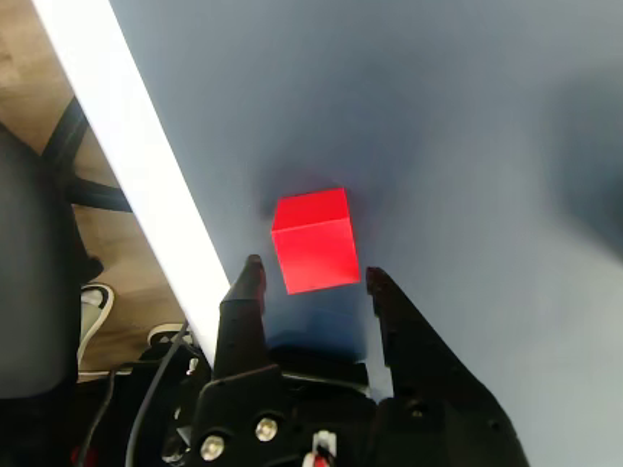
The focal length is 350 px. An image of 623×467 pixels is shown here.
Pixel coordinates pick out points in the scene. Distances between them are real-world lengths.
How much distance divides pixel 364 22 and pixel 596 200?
0.14m

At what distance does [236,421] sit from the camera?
0.289 ft

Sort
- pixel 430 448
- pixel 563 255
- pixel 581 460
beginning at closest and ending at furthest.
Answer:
pixel 430 448, pixel 563 255, pixel 581 460

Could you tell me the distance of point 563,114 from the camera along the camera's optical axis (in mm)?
151

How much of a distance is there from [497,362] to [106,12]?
0.26 metres

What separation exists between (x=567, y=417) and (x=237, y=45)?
26.8cm

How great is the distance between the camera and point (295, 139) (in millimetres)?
163

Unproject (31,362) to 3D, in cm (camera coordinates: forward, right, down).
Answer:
(60.0, -41.9, 18.9)

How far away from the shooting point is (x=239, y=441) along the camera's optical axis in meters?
0.09

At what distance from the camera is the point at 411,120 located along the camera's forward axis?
157 millimetres

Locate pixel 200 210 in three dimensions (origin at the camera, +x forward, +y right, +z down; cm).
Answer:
(17.8, -5.3, -1.2)

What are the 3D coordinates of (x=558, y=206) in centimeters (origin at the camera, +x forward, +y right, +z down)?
(16.6, 12.3, -1.3)

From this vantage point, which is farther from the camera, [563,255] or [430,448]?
[563,255]

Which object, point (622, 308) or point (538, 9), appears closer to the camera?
point (538, 9)

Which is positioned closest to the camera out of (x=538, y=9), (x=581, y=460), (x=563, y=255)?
(x=538, y=9)

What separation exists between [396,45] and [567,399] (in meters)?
0.22

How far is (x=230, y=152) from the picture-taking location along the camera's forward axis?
167mm

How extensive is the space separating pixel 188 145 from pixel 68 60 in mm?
61

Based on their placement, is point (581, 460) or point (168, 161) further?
point (581, 460)

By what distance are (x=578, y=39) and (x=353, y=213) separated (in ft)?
0.42

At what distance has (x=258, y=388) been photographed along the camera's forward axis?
9.5cm

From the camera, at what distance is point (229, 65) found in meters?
0.15

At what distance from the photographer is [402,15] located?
141 mm
